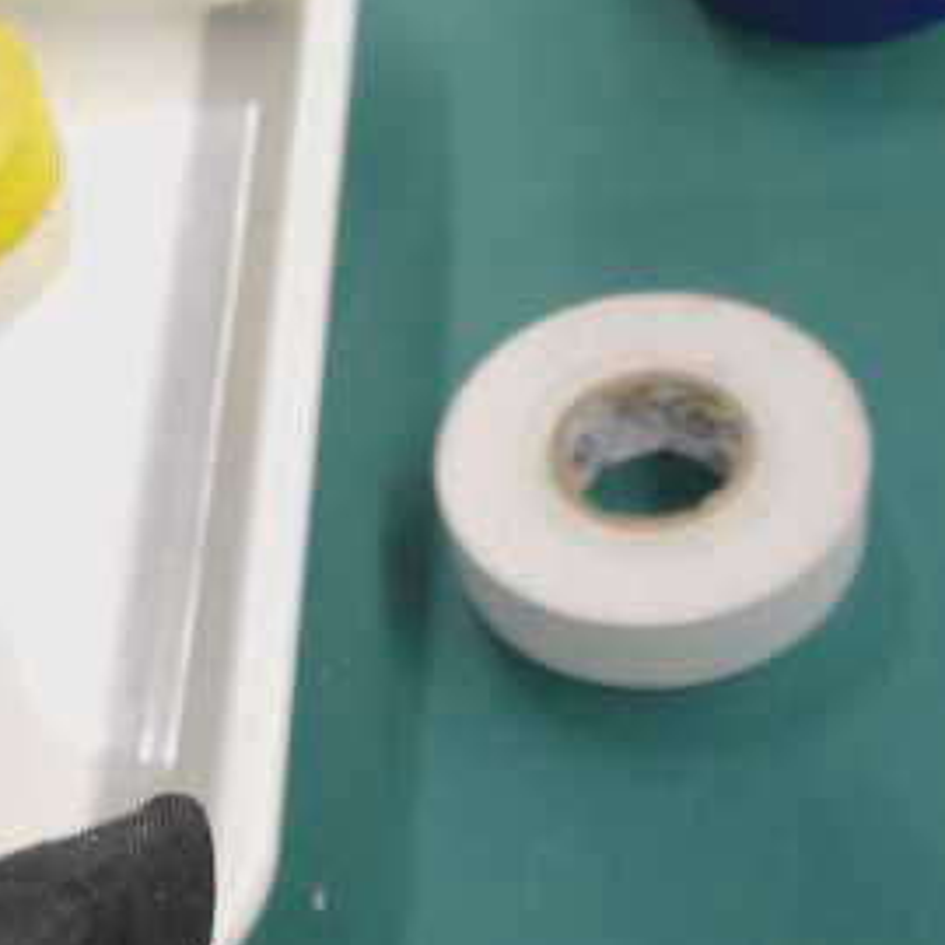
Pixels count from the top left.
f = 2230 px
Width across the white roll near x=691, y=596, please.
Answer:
around 2.9 inches
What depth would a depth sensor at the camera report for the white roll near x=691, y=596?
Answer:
around 14.6 inches
